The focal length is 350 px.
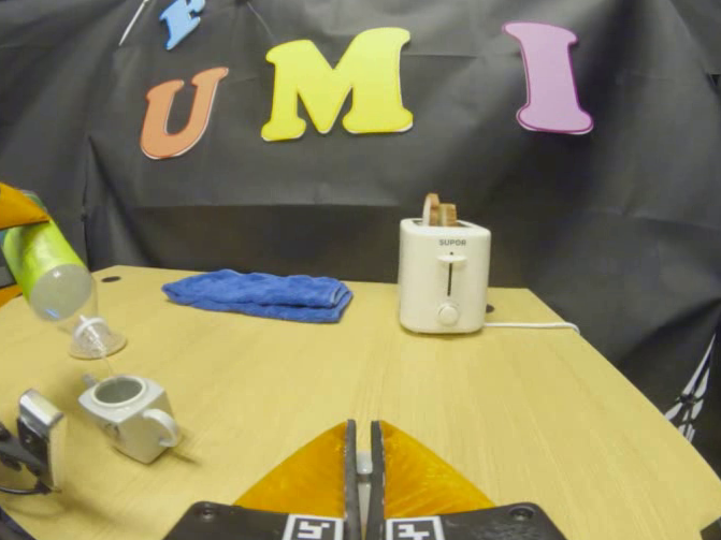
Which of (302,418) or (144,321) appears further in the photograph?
(144,321)

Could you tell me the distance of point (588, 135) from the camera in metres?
0.510

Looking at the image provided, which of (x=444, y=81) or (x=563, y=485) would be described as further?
(x=444, y=81)

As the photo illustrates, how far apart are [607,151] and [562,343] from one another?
1.452 feet

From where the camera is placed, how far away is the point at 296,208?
735mm

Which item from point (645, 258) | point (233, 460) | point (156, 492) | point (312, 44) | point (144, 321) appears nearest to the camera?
point (156, 492)

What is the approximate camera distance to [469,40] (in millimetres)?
540

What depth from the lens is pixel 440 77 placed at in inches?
22.95

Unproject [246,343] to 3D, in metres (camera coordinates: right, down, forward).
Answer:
(-0.157, 0.113, 0.442)

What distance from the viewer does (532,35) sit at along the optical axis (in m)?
0.468

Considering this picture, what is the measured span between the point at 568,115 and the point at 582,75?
122mm

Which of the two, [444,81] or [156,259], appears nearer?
[444,81]

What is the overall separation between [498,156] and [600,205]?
0.776 ft

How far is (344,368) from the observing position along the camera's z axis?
38.2 centimetres

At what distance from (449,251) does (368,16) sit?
0.678 metres

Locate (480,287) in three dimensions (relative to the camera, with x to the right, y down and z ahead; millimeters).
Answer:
(167, 27, 453)

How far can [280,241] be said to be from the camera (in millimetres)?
766

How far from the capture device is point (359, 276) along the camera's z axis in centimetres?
74.5

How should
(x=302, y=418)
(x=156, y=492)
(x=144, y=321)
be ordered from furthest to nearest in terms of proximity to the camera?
(x=144, y=321), (x=302, y=418), (x=156, y=492)

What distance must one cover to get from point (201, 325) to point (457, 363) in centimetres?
38.1

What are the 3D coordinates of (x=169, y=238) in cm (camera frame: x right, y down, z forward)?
(-52.9, -9.9, 83.8)

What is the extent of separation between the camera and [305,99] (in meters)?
0.682

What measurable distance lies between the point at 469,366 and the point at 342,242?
0.439m
